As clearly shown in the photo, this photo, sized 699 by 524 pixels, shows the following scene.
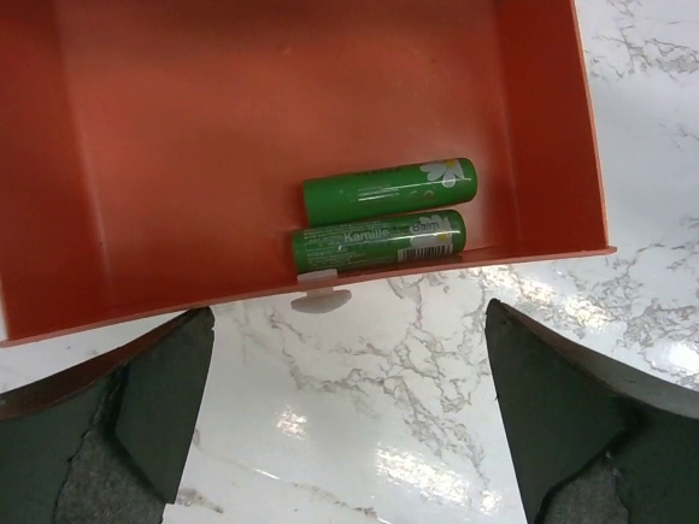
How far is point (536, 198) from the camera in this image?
18.6 centimetres

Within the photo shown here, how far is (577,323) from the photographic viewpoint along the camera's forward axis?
277 mm

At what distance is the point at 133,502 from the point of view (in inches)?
3.77

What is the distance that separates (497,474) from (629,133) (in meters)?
0.22

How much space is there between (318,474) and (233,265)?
144 millimetres

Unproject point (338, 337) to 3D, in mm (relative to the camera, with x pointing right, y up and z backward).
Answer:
(-7, -43, -272)

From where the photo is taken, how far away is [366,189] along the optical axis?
0.18m

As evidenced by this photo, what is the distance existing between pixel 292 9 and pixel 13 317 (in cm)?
15.5

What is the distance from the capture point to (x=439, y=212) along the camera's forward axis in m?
0.19

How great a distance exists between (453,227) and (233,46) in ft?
0.39

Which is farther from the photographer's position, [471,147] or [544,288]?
[544,288]

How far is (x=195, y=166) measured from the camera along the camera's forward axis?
7.71 inches

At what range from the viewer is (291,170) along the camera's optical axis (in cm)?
19.8

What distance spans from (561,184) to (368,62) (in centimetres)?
9.4

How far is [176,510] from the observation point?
0.27 m

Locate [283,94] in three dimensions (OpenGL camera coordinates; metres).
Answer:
(-0.028, 0.071, -0.198)

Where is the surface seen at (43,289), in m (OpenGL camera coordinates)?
(-0.100, -0.009, -0.154)

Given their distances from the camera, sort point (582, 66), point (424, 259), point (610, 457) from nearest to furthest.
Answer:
point (610, 457)
point (582, 66)
point (424, 259)

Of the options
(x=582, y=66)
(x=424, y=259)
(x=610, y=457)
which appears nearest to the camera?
(x=610, y=457)

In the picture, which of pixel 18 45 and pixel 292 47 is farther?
pixel 292 47

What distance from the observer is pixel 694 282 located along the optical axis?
28.0 centimetres

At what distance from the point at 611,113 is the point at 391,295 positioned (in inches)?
6.80
